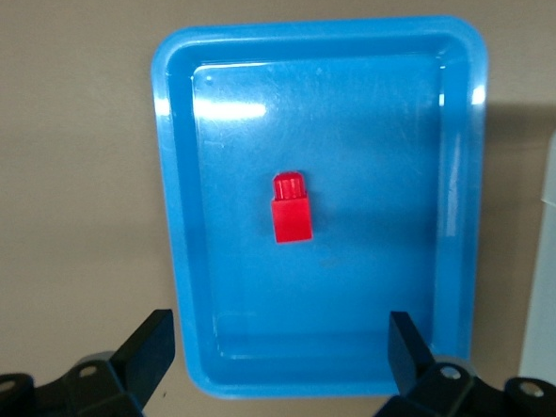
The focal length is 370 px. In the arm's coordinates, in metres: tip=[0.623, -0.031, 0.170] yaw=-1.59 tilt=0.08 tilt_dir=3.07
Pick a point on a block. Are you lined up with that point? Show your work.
Block: at (291, 208)
Where the gripper would land: (292, 239)
Offset right in the image ≈ -0.001 m
Offset up in the image ≈ 0.026 m
Image right, in the arm's axes = (cos(yaw), sin(yaw)) = (cos(-1.59), sin(-1.59)) = (-0.019, -1.000)
Image up, in the arm's axes = (-sin(yaw), cos(yaw)) = (1.000, -0.019)
Move = offset right * image right + offset up * image up = -0.001 * (-0.019, -1.000) + 0.026 * (1.000, -0.019) = (0.026, 0.001) m
New position = tip + move = (0.623, -0.031) + (0.026, 0.001) = (0.649, -0.030) m
Length of the move = sqrt(0.026^2 + 0.001^2) = 0.026 m
Lined up (within 0.02 m)? 0.026 >= 0.02, so no
